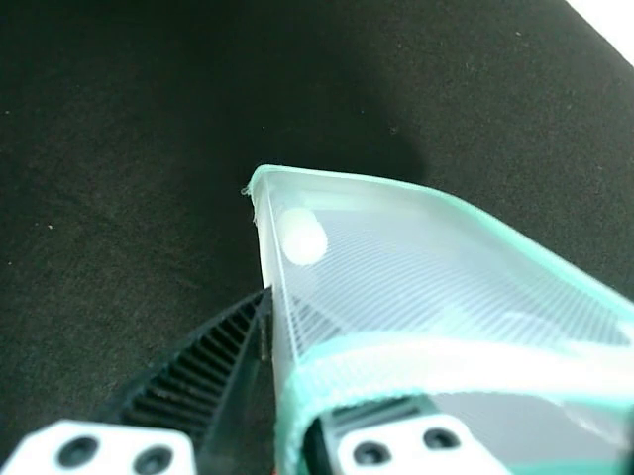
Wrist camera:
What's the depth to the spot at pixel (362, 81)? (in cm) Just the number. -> 24.8
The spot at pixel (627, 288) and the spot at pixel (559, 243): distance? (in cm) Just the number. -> 6.6
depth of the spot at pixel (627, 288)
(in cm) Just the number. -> 30.4
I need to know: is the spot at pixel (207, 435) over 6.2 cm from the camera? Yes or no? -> yes
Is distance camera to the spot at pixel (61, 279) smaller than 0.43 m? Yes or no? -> yes
